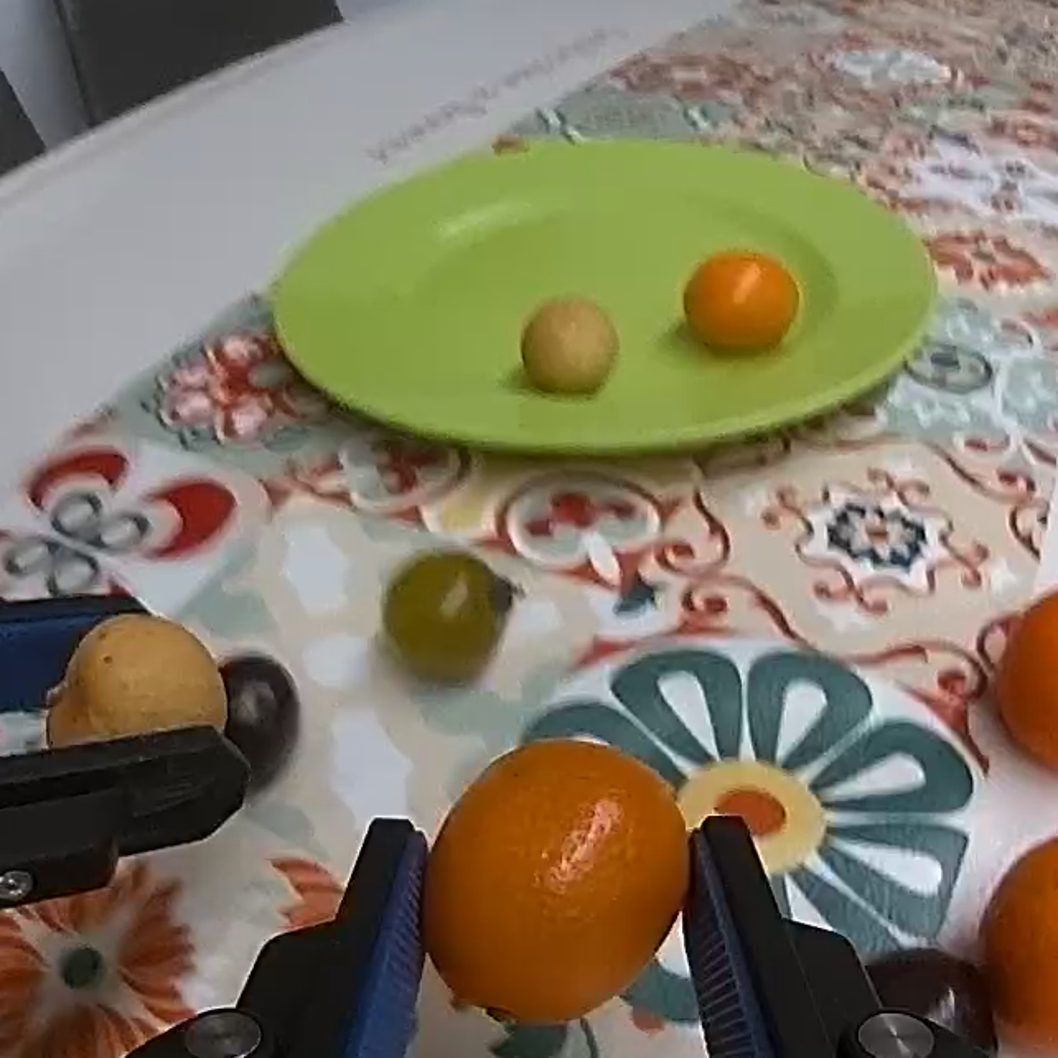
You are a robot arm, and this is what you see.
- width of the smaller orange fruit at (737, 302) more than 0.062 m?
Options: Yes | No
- No
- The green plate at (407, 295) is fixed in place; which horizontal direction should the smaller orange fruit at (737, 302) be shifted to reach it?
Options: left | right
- left
